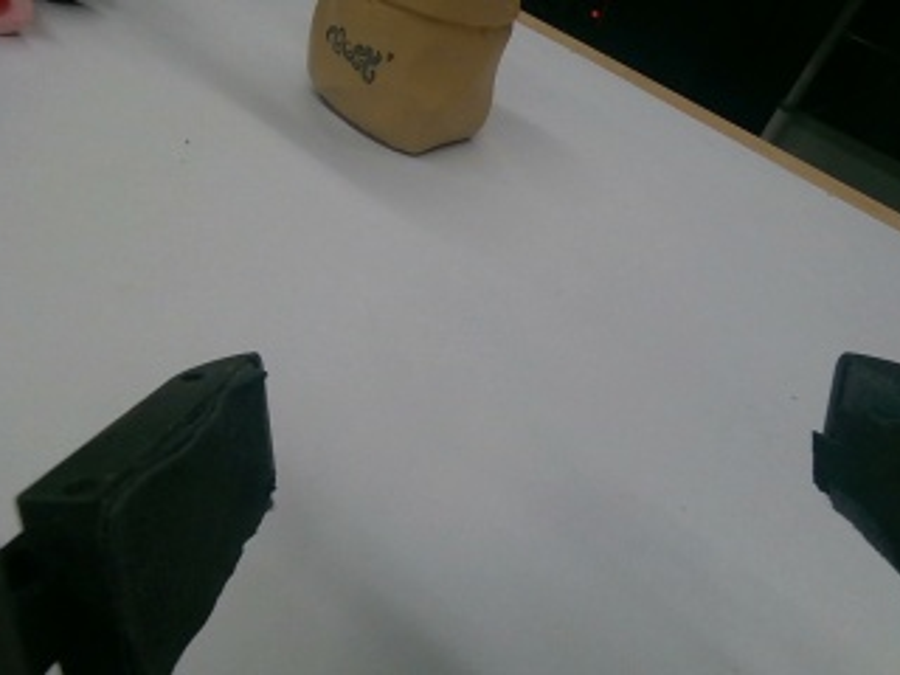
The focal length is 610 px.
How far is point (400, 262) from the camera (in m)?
0.213
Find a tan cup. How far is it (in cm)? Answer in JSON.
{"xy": [412, 63], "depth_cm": 23.9}
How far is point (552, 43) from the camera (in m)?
0.441
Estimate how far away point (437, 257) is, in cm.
22.1
